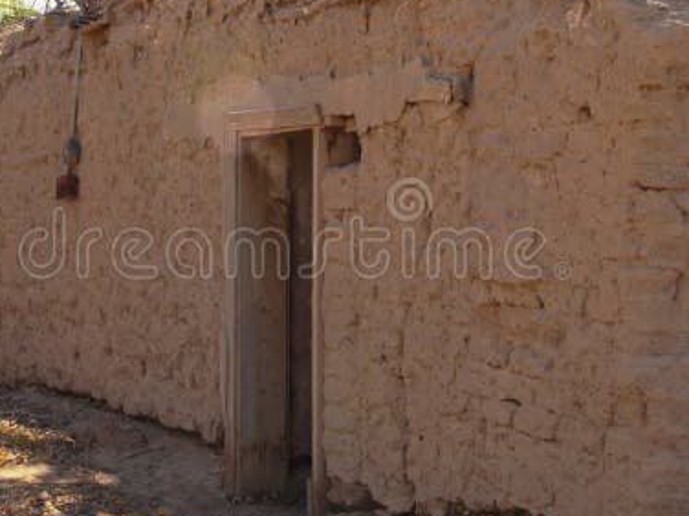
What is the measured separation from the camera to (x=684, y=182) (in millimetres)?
3923

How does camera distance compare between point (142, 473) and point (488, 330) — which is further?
point (142, 473)

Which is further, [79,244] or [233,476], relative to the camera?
[79,244]

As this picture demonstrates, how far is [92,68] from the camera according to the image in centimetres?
741

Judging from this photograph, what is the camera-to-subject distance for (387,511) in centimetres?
508

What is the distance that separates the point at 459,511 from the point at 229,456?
1.58 m

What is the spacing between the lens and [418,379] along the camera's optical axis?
4.87 metres

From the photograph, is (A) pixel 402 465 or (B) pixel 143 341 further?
(B) pixel 143 341

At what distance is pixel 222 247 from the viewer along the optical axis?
610 cm

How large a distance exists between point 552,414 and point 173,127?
305 centimetres

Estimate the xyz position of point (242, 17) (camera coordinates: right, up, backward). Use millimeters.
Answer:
(-480, 1137, -5979)

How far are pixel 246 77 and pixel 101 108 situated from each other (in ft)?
5.44

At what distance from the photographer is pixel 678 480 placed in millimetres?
3868

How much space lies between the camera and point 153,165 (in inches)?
267

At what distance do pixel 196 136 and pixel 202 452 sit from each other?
1603mm

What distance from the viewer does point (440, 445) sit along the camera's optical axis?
4.77 meters

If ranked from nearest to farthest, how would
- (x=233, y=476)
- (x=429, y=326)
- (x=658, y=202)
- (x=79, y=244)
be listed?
(x=658, y=202), (x=429, y=326), (x=233, y=476), (x=79, y=244)

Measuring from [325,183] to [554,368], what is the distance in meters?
1.49

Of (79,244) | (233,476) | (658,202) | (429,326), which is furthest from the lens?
(79,244)

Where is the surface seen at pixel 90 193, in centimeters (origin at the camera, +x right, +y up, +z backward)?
(-148, 38, -737)

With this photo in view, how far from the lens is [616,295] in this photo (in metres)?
3.99

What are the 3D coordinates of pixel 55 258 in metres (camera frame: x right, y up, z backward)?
(-1.77, -0.01, -7.78)

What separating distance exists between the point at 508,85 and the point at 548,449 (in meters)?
1.25
